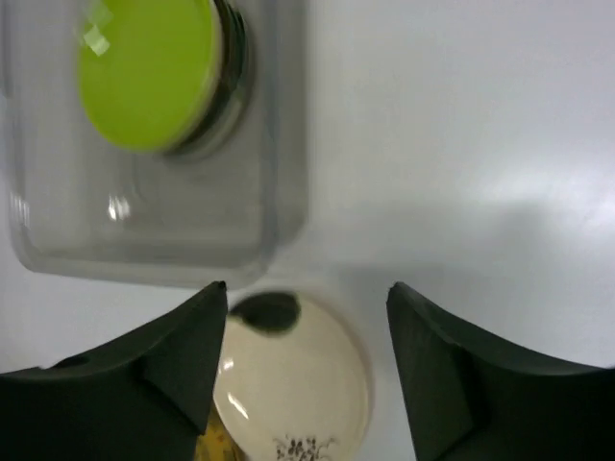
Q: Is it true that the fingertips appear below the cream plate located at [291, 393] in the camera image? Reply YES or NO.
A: NO
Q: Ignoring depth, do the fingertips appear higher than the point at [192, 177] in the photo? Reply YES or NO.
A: NO
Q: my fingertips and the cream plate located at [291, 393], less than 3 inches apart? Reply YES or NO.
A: NO
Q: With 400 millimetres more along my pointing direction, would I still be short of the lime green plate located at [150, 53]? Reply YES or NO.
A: NO
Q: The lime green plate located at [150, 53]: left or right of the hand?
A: left
